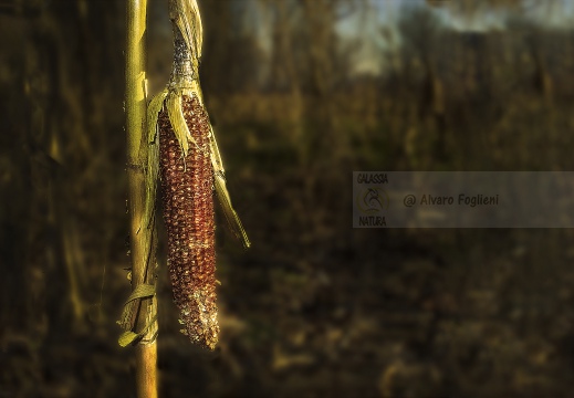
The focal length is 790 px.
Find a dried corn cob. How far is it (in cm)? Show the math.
Pixel: (189, 222)
Opposite edges: (183, 98), (200, 344)
Span in the image = √((200 - 183)² + (344 - 98)²) = 247 px
True span ≈ 17.5 cm
Distance = focal length · true span / span in the image = 790 · 17.5 / 247 = 56.0 cm
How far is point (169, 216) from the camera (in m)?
0.558
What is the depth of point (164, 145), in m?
0.553
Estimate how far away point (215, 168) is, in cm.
57.8
